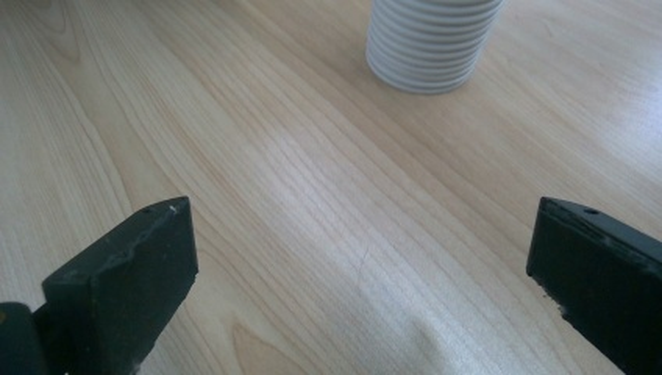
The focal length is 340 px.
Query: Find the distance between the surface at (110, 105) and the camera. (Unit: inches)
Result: The surface at (110, 105) lies at roughly 8.1 in from the camera.
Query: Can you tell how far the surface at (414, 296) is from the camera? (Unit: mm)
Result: From where the picture was taken, the surface at (414, 296) is about 146 mm away.
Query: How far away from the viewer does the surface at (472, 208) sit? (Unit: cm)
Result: The surface at (472, 208) appears at a camera distance of 16.9 cm.
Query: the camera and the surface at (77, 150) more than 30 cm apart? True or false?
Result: False
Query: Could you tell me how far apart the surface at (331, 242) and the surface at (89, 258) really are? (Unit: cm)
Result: The 3D distance between the surface at (331, 242) and the surface at (89, 258) comes to 10.9 cm.
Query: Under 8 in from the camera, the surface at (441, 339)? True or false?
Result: True
